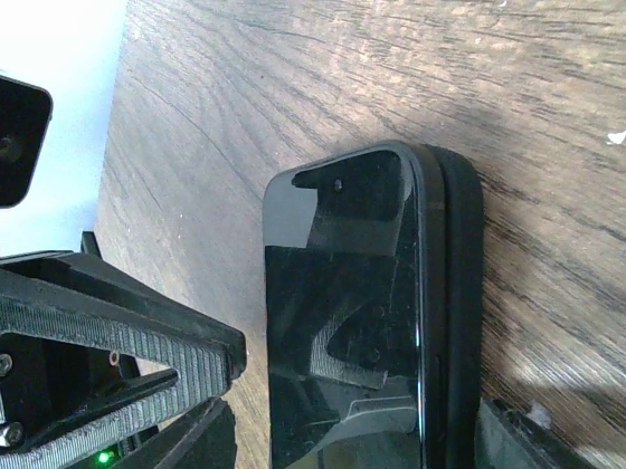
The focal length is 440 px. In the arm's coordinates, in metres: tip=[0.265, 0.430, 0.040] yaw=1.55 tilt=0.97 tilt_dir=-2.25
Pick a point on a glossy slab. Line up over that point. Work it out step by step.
Glossy slab: at (345, 336)
Spot straight below the gripper: (380, 419)
Gap right in the picture ≈ -0.011 m
Gap up in the picture ≈ 0.019 m
Picture right, in the arm's axes = (cos(yaw), sin(yaw)) = (cos(1.55), sin(1.55)) = (0.021, 1.000)
Picture up, in the arm's axes = (-sin(yaw), cos(yaw)) = (-1.000, 0.021)
Move = gap right × picture right + gap up × picture up = -0.011 × (0.021, 1.000) + 0.019 × (-1.000, 0.021) = (-0.019, -0.011) m
Goal = tip + move = (0.265, 0.430) + (-0.019, -0.011) = (0.246, 0.419) m
Length of the move = √((-0.019)² + (-0.011)²) = 0.022 m
Lined up before the move (within 0.02 m)? 0.022 ≥ 0.02, so no
